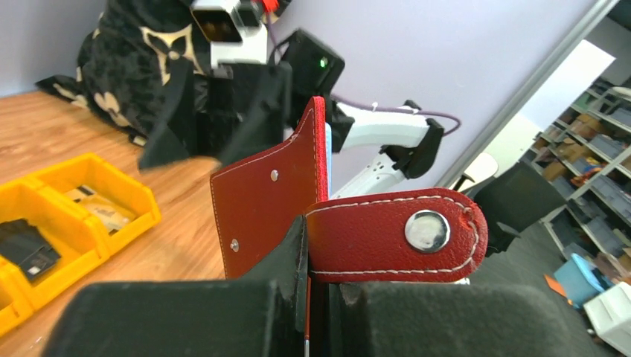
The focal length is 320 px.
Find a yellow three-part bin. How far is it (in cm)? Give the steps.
Position in the image: (36, 202)
Edges: (14, 180), (83, 274)
Size in the image = sqrt((83 - 14)^2 + (274 - 180)^2) = 117 px
Real size: about 18.6 cm
Distance = focal length * real size / size in the image = 320 * 18.6 / 117 = 50.9 cm
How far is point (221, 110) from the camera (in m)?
0.33
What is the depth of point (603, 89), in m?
5.18
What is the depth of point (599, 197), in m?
4.11
